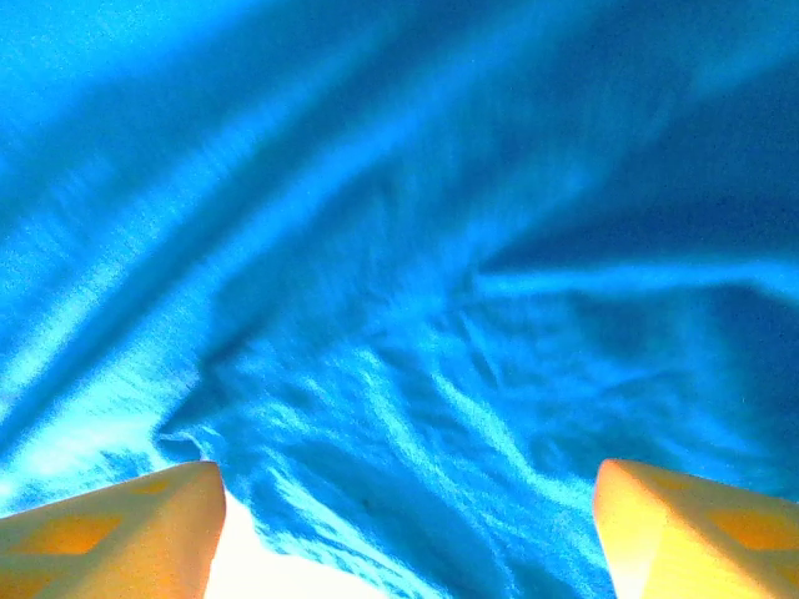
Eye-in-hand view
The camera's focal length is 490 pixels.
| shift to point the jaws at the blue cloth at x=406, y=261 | Left by 0.0 centimeters, up by 2.6 centimeters |
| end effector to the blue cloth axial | 5.2 centimeters |
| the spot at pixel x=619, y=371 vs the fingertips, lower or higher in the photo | Higher |
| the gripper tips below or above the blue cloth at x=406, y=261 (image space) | Below |
